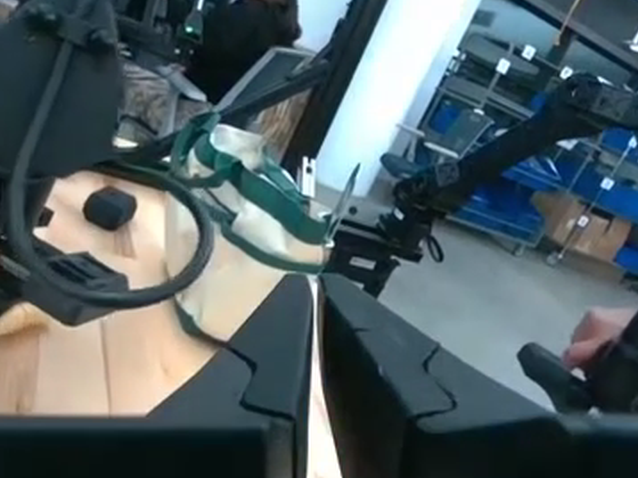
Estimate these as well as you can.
fingertip-to-bag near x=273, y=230 distance = 31.2 cm.
